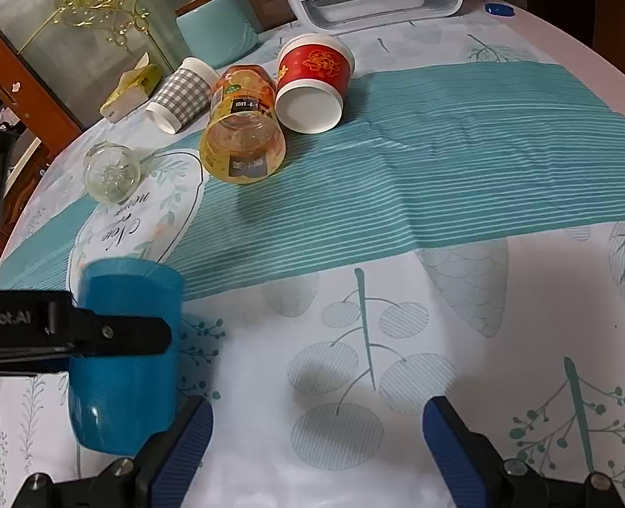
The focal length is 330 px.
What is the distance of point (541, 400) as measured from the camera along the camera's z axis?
112 millimetres

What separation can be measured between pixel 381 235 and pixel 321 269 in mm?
40

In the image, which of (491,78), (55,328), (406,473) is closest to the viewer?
(55,328)

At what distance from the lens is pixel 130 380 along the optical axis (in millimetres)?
132

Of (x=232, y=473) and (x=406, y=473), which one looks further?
(x=232, y=473)

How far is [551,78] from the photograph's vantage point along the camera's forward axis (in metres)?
0.240

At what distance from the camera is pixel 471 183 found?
19.2 cm

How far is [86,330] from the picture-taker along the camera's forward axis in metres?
0.102

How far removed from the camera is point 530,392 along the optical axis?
0.382ft

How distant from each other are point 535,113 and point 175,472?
1.069 ft

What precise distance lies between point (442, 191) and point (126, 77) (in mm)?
616

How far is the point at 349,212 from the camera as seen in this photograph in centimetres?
20.7

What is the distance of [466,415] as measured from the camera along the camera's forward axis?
12.2cm

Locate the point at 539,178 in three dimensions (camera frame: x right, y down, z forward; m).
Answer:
(0.150, -0.058, 0.179)

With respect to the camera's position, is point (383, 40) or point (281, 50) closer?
point (281, 50)

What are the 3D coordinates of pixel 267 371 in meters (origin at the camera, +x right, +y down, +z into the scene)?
(-0.024, 0.061, 0.164)

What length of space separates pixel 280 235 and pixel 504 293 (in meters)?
0.139

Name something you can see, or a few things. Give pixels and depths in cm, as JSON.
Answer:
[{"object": "orange cup", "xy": [244, 127], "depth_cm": 22.9}]
